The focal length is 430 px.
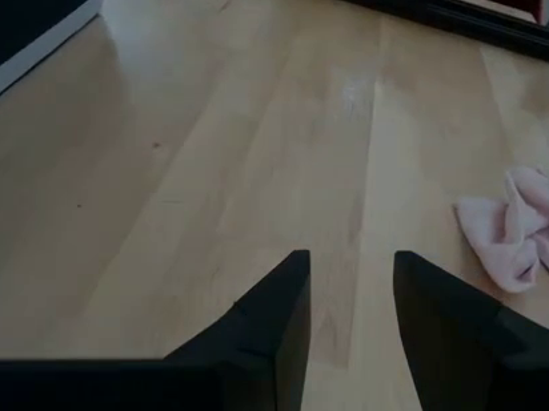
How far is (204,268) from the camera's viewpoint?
235mm

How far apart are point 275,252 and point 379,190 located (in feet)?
0.31

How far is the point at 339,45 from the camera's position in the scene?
0.44 m

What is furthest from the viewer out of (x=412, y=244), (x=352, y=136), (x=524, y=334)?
(x=352, y=136)

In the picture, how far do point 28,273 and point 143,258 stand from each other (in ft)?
0.17

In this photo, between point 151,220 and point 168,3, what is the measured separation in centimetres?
28.5

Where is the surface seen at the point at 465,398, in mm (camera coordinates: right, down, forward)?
(31, 31, 67)

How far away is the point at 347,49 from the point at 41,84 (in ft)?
0.91

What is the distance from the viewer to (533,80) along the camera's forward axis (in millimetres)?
472

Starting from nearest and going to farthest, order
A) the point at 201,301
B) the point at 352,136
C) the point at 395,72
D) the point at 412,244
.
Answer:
1. the point at 201,301
2. the point at 412,244
3. the point at 352,136
4. the point at 395,72

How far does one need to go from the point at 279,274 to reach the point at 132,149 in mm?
223

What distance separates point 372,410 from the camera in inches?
7.73

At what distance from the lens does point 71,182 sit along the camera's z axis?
260 mm

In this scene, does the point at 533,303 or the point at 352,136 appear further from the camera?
the point at 352,136

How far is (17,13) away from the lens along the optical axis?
27.8cm

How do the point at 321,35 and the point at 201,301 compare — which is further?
the point at 321,35

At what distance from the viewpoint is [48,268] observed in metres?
0.22

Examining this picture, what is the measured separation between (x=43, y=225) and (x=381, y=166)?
221 mm

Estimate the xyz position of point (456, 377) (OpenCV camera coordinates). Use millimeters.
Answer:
(30, 29, 70)

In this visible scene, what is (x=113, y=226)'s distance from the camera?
0.24 metres

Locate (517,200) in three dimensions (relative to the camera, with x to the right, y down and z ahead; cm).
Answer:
(17.0, -0.4, 28.6)

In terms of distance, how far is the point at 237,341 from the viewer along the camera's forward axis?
64 mm

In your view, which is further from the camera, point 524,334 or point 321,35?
point 321,35
